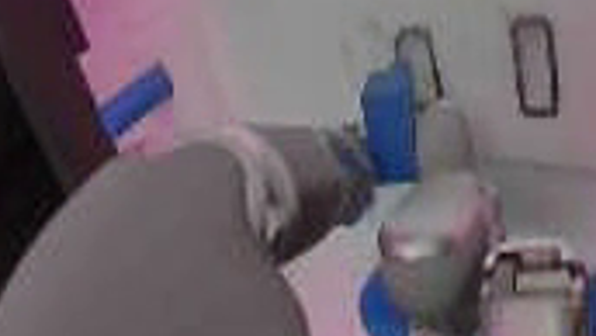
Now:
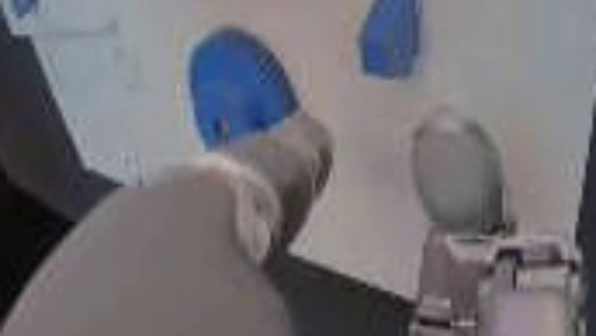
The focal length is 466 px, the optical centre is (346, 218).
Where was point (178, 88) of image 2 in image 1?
[343, 299]
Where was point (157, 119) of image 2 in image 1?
[315, 314]
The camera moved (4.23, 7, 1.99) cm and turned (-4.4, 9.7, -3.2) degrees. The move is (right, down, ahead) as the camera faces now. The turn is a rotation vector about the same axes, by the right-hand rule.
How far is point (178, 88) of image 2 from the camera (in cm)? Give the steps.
Same point in image 1: (343, 299)
Lens distortion: too large to triangulate
Estimated depth: about 23.3 cm
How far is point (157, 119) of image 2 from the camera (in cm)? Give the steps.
Same point in image 1: (315, 314)
Lens distortion: too large to triangulate
Estimated depth: about 25.9 cm
